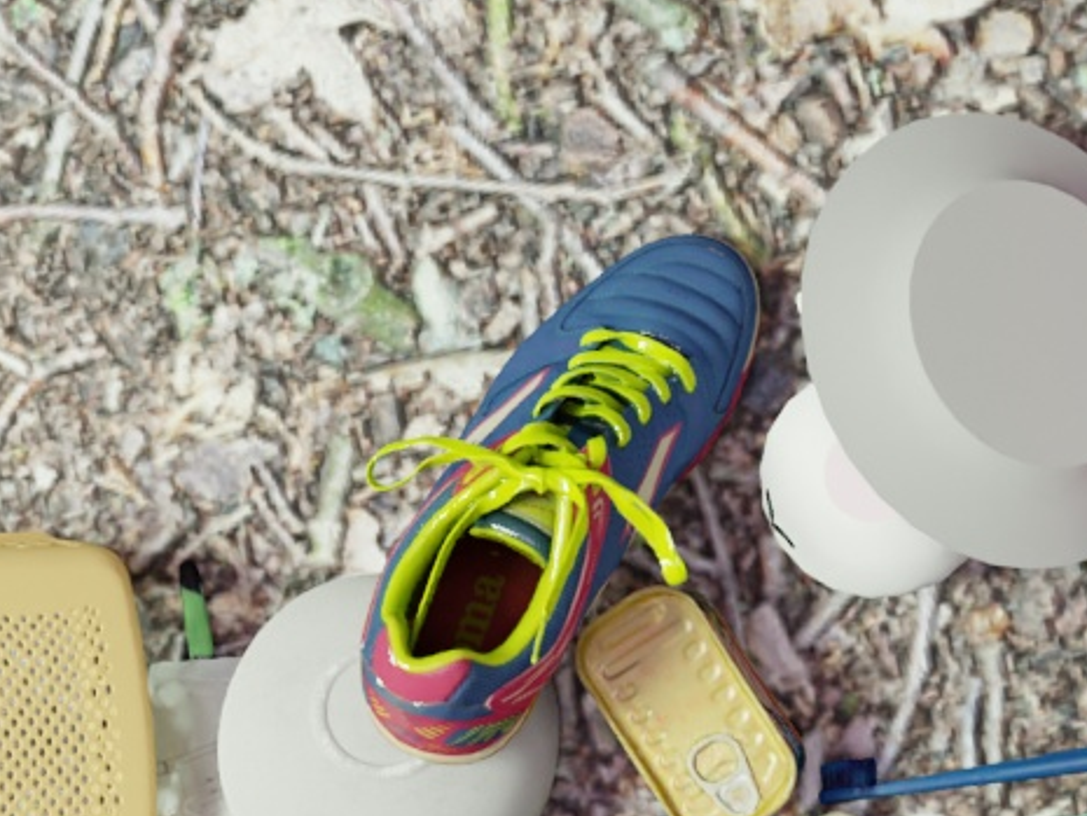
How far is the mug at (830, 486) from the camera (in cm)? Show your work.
Opposite edges: (780, 409), (933, 586)
Physical span ≈ 8.9 cm
Span in the image = √((933 - 780)² + (586 - 409)²) = 234 px
Focal length ≈ 2150 px
Depth = focal length × physical span / span in the image = 2150 × 8.9 / 234 = 81.8 cm
